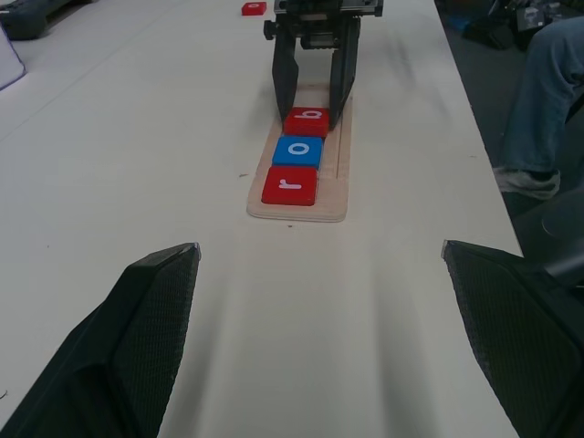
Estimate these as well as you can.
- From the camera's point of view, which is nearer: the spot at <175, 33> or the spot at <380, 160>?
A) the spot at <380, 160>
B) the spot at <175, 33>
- A
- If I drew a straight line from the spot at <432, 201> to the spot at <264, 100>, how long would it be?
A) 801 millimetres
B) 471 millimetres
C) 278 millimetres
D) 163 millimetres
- D
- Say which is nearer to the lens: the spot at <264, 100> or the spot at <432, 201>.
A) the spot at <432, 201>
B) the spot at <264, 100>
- A
